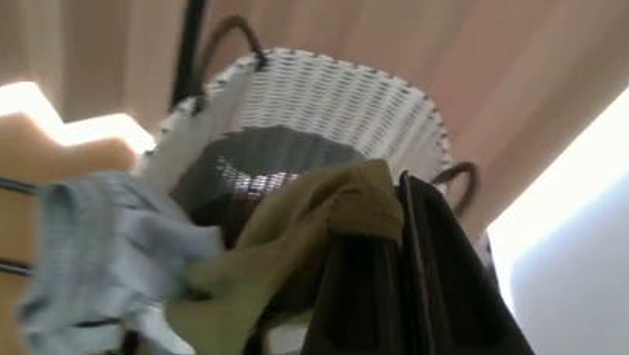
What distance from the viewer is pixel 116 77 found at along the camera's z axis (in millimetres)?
990

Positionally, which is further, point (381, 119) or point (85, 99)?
point (85, 99)

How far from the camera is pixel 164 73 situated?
985 mm

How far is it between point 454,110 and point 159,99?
0.578 meters

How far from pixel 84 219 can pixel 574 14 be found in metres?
0.786

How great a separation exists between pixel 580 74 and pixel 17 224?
96.5 centimetres

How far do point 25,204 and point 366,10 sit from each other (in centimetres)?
64.6

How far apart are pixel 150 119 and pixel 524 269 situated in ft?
2.696

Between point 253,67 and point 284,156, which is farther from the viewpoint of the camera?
point 284,156

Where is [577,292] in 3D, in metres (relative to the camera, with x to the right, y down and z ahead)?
(0.474, 0.206, 0.854)

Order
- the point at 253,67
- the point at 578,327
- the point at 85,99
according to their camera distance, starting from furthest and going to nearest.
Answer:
the point at 85,99
the point at 578,327
the point at 253,67

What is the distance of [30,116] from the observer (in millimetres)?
952

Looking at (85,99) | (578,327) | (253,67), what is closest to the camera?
(253,67)

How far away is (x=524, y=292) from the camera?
0.974m

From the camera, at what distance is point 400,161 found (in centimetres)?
78.6

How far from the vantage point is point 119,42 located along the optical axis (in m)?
0.935

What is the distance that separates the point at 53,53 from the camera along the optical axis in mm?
948

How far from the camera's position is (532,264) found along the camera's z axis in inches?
38.50

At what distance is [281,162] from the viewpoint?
854 millimetres

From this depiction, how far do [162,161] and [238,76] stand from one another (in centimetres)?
15.4

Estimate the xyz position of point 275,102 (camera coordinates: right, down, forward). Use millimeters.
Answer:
(-54, -108, 752)

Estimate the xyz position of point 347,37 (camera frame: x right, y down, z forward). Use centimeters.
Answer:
(6.3, -24.5, 90.8)

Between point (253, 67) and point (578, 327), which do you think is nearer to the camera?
point (253, 67)
